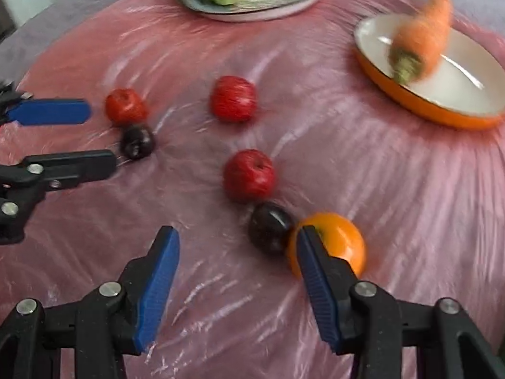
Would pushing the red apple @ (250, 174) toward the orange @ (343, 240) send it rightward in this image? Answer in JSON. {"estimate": "yes"}
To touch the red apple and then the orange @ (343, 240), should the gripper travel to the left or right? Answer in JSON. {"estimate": "right"}
